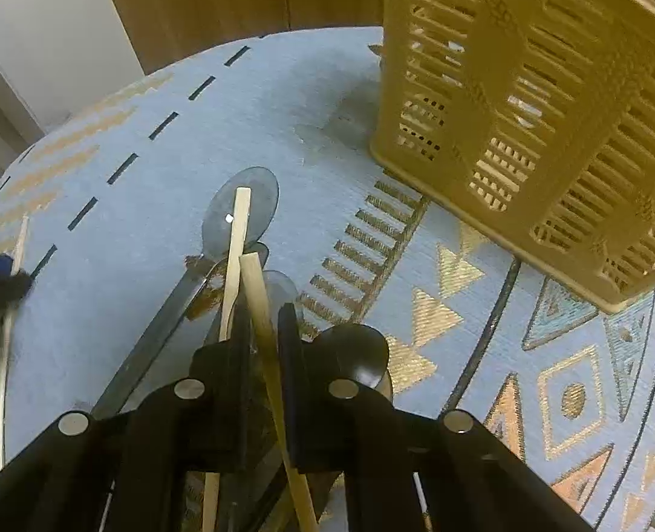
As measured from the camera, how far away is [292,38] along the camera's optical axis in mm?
247

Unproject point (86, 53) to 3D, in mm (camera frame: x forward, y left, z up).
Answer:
(498, 434, 390)

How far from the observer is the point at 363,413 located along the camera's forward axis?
0.075 m

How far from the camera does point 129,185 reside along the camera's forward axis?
0.200m

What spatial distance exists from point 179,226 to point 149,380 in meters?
0.084

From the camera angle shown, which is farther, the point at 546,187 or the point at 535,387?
the point at 535,387

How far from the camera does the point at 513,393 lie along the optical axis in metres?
0.156

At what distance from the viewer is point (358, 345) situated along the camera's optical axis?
15.7 centimetres

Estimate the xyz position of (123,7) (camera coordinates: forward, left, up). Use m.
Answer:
(0.485, 0.359, 0.474)

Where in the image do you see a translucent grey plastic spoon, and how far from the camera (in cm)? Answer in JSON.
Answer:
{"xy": [261, 199], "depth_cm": 19.4}

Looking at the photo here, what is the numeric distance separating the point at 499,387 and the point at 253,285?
0.124m

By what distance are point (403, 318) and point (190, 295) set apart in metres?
0.103

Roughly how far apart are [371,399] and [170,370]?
0.117 m

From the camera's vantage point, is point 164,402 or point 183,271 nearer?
point 164,402

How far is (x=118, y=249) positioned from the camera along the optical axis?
0.184 meters

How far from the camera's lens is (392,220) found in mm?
189

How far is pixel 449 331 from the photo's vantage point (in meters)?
0.168

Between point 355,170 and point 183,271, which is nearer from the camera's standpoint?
point 183,271

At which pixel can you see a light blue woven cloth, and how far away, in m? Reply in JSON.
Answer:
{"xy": [205, 118], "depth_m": 0.217}
